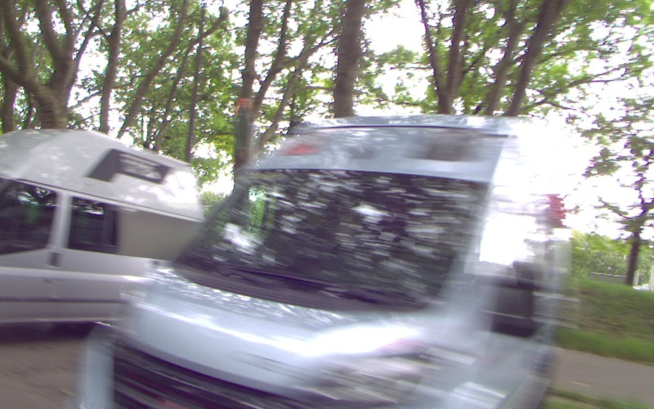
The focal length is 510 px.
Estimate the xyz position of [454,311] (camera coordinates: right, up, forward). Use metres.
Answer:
(0.55, -0.44, 2.23)

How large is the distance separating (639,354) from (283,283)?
1100 cm

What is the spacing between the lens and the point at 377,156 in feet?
10.9

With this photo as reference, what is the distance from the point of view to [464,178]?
296cm

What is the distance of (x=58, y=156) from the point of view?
19.9 feet

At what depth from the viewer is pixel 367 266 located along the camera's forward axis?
12.9 feet

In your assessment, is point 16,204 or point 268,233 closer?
point 268,233

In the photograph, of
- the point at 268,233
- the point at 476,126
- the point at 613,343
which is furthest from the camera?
the point at 613,343

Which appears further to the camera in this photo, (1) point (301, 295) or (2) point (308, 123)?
(2) point (308, 123)

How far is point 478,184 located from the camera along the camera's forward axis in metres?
2.87

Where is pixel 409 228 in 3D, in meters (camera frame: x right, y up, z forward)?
(1.13, -0.33, 7.16)

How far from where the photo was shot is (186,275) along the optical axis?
109 inches

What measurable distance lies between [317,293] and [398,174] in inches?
38.6

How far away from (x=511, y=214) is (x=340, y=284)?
3.56 feet

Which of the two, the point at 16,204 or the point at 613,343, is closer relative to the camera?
the point at 16,204

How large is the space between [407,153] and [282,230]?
53.5 inches

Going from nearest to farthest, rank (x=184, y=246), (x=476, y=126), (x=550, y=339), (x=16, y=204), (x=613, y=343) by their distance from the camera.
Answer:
(x=550, y=339) < (x=184, y=246) < (x=476, y=126) < (x=16, y=204) < (x=613, y=343)

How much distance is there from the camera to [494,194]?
282cm

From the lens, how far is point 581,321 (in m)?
14.2

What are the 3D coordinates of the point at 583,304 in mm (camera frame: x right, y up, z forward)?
(7547, -2847, 15608)

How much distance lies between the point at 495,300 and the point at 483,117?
1.56 meters

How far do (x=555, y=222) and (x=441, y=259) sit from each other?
2134 millimetres

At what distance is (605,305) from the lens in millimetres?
15563
